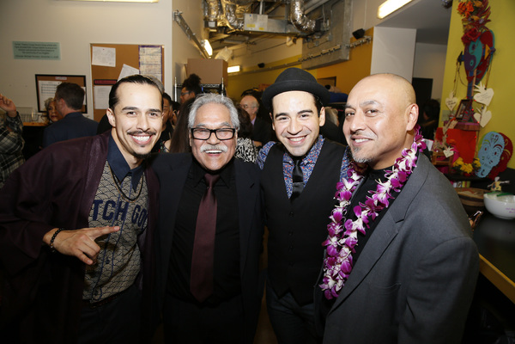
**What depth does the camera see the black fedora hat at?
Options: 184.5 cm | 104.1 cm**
104.1 cm

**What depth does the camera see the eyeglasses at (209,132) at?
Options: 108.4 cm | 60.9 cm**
108.4 cm

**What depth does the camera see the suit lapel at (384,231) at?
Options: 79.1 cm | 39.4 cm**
79.1 cm

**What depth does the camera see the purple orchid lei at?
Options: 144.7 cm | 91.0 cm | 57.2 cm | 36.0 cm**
91.0 cm

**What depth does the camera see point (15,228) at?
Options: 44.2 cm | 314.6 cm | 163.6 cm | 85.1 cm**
85.1 cm

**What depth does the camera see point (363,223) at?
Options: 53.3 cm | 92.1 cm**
92.1 cm

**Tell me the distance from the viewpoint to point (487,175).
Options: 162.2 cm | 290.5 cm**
162.2 cm

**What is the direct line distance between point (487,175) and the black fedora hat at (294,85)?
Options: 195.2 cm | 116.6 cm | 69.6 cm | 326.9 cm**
116.6 cm

